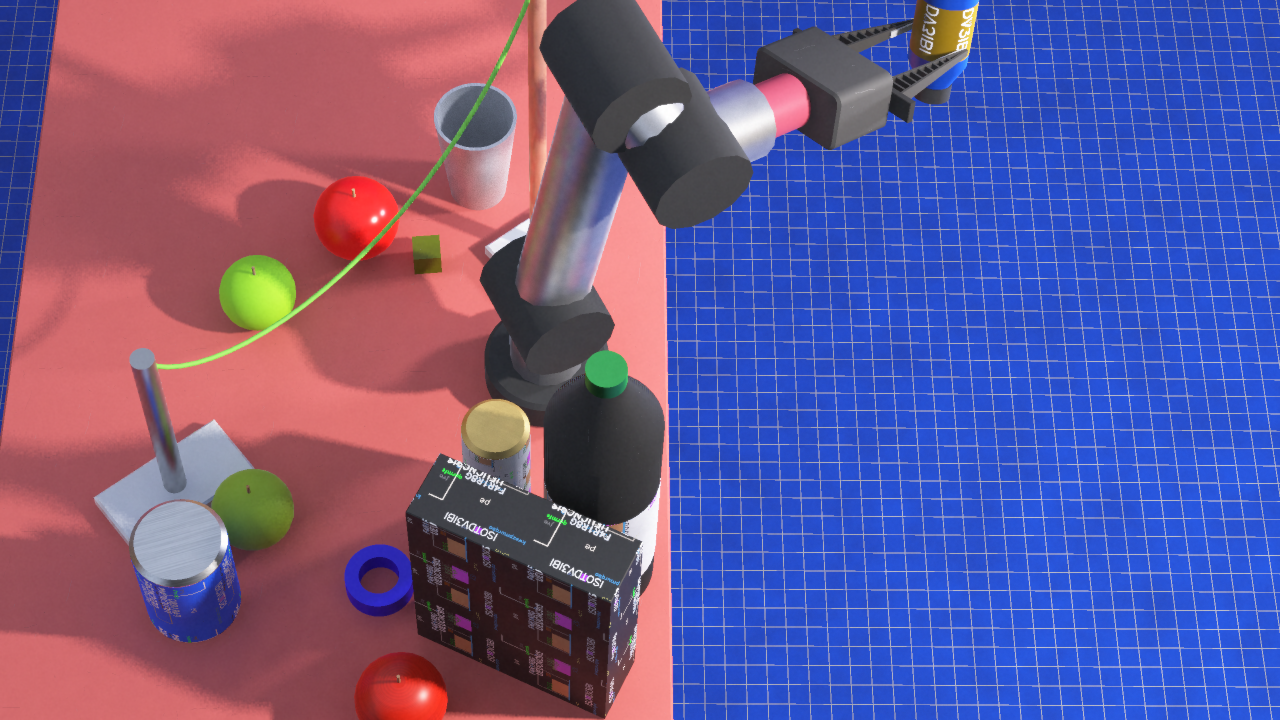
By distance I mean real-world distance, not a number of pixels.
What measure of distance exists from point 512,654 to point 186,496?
305 mm

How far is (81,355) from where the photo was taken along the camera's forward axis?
214.8 centimetres

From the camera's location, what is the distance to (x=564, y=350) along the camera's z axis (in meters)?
2.038

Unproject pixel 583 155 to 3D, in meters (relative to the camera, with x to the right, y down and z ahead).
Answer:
(-0.041, -0.148, 1.861)

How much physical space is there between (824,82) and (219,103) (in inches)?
25.24

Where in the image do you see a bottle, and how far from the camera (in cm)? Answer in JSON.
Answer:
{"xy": [941, 39], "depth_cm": 198.1}

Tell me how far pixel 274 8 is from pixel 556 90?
0.271 m

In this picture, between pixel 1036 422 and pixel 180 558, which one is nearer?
pixel 180 558

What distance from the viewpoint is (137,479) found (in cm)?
207.4

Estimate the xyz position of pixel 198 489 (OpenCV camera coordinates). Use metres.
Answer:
(-0.355, 0.104, 2.071)

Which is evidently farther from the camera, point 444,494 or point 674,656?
point 674,656

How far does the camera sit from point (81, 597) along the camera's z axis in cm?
203.6

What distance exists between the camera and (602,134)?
1806mm

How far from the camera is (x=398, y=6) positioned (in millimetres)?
2343

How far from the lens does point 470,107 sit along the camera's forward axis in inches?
86.31

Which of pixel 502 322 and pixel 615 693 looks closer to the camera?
pixel 615 693

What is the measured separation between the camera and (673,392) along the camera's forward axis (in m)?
2.987

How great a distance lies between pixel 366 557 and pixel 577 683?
207 mm
